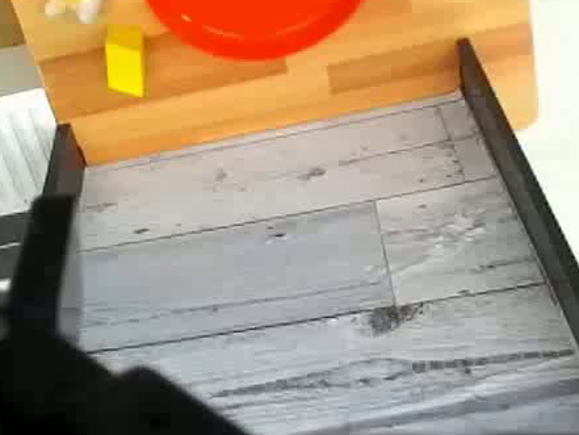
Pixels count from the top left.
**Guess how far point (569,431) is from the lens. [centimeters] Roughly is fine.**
Estimated at 53 cm.

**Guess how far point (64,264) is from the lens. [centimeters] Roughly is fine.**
Estimated at 13 cm.

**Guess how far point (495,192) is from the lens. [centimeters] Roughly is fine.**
Estimated at 69 cm.

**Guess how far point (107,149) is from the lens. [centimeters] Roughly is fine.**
Estimated at 81 cm.

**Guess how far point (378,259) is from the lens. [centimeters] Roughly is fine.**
Estimated at 66 cm.

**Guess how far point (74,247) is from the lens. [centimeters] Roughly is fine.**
Estimated at 13 cm.

